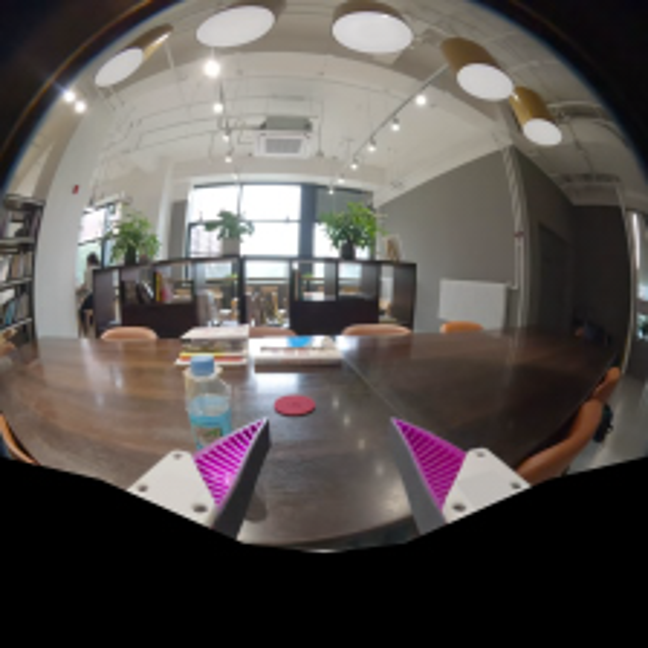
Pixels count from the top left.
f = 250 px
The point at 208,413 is 11 centimetres above the tabletop.
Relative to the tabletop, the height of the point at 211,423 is 9 centimetres.
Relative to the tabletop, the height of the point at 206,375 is 15 centimetres.
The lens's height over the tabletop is 27 centimetres.
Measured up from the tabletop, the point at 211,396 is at 13 centimetres.
